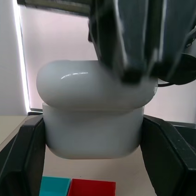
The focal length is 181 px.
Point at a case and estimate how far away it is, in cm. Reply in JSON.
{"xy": [92, 115], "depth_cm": 8.2}
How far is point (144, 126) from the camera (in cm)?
8.9
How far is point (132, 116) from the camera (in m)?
0.083
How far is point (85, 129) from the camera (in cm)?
8.4
